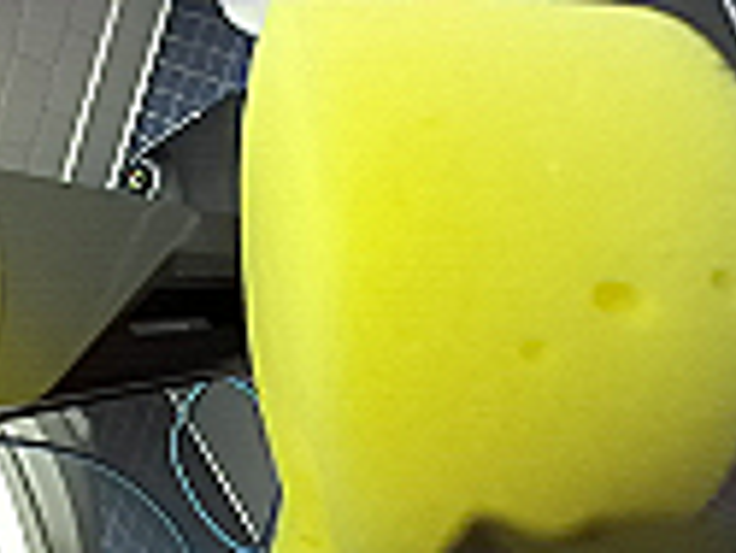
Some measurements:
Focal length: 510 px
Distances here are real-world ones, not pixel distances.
Prompt: what is distance between pixel (173, 85) and pixel (79, 273)
A rough figure will do.
Response: Around 98 centimetres, point to point.

Prompt: what is distance between pixel (103, 108) and pixel (32, 67)
A rough figure will do.
Response: Around 16 centimetres, point to point.

Prompt: what is distance between pixel (214, 367) and pixel (114, 150)
A rough figure will do.
Response: Around 104 centimetres, point to point.

Prompt: How far away does pixel (173, 85) sit from the point where this was shot? A rough figure will do.
Response: Close to 102 centimetres.

Prompt: what is distance of pixel (214, 367) to the camera
A rough figure will do.
Response: Its depth is about 23 centimetres.

Prompt: Find the depth of pixel (103, 108). A rough figure will do.
Response: It's roughly 111 centimetres from the lens.

Prompt: Pick the farther one: pixel (79, 273) or pixel (32, 67).
Response: Pixel (32, 67) is deeper.

